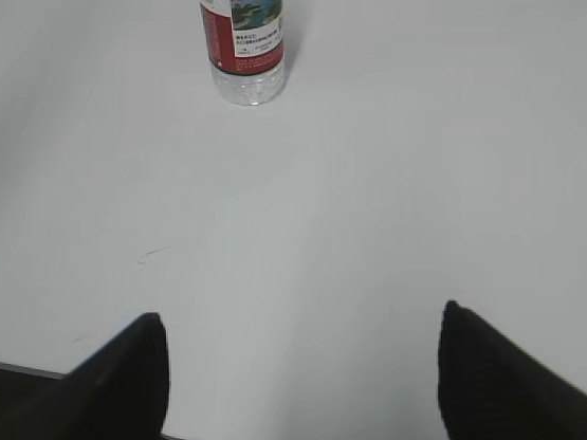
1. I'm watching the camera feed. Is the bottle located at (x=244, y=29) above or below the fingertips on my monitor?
Above.
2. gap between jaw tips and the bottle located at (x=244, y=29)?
Roughly 33.3cm.
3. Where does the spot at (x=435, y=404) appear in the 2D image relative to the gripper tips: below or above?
Below.
